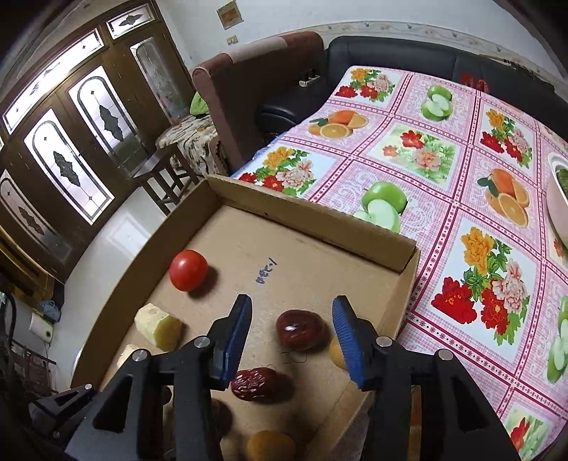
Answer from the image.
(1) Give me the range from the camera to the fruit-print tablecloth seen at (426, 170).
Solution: 0.195m.
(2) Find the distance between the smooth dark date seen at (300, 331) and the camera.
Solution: 0.122m.
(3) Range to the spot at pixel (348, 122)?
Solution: 0.274m.
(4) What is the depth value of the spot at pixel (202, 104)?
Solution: 1.802m.
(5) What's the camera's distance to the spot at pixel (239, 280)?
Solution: 0.174m.
